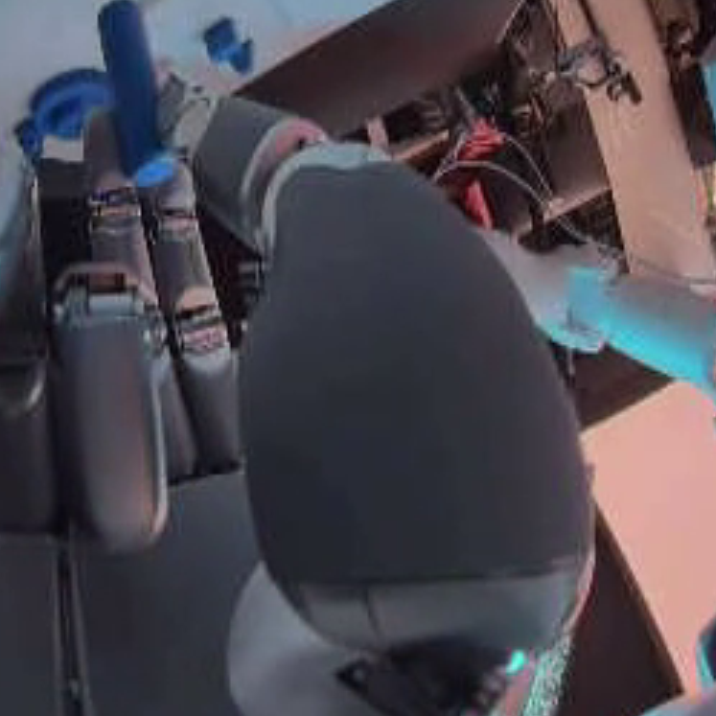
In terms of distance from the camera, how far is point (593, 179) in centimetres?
138.9

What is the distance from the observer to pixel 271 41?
25.6cm

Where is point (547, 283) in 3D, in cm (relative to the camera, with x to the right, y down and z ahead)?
(25.3, -6.7, 48.9)

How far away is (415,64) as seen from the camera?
0.481 meters

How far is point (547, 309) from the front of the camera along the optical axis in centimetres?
49.7

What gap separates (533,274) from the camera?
48.9 centimetres

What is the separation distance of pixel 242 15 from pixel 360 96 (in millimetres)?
339

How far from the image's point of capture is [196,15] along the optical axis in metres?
0.181

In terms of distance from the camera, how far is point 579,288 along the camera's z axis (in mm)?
484

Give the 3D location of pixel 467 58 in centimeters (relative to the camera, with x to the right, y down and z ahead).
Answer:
(20.5, -38.6, 56.5)

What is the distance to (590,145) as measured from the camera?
1369 mm

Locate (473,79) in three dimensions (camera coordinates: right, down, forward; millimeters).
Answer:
(251, -425, 678)

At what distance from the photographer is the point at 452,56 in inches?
20.25

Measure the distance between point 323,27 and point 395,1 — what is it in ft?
0.242
